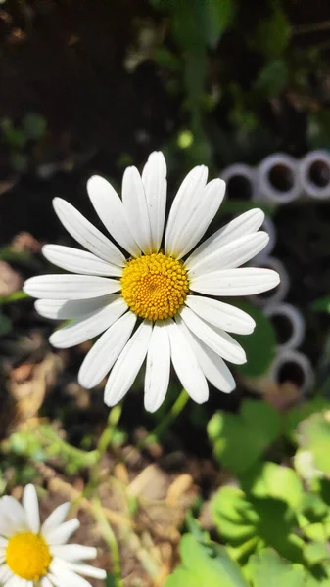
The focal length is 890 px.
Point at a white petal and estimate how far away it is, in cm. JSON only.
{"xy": [156, 195], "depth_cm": 21.3}
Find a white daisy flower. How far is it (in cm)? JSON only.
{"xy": [153, 284], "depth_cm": 21.9}
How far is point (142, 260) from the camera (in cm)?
22.4
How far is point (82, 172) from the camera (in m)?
0.315
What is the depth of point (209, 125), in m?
0.319
